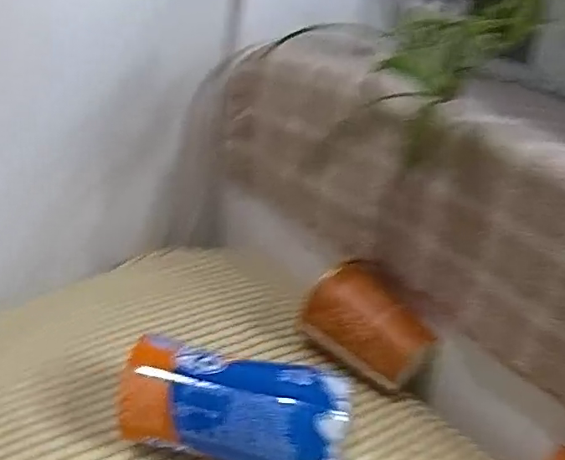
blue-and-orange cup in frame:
True.
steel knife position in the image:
Not in frame.
